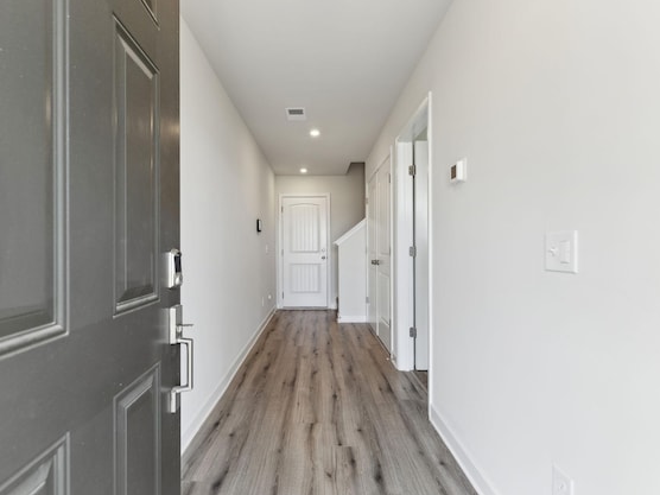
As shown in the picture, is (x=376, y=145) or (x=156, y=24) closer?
(x=156, y=24)

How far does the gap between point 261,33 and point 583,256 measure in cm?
207

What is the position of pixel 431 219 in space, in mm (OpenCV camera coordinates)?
(628, -179, 2384)

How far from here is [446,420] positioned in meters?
2.12

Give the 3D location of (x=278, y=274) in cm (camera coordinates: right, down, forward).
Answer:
(-89, 46, 642)

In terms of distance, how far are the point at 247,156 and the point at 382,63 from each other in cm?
184

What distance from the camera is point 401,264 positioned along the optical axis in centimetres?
329

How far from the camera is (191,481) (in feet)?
5.67

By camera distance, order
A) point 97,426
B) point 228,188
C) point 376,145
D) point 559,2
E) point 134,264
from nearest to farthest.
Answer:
point 97,426
point 134,264
point 559,2
point 228,188
point 376,145

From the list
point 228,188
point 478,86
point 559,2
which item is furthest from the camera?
point 228,188

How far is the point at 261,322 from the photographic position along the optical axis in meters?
4.76

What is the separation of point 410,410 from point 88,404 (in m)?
2.30

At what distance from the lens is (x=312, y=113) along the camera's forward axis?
139 inches

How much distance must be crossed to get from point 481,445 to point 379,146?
130 inches

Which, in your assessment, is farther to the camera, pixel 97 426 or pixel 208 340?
pixel 208 340

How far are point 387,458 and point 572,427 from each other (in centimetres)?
108

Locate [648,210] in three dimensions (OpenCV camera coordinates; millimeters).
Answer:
(709, -82, 875)

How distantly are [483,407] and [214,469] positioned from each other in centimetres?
130

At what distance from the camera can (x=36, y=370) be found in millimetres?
478

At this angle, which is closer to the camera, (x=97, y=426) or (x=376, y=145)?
(x=97, y=426)

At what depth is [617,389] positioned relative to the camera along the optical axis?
0.97 metres

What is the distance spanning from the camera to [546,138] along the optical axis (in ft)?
4.08

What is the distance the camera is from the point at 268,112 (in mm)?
3494
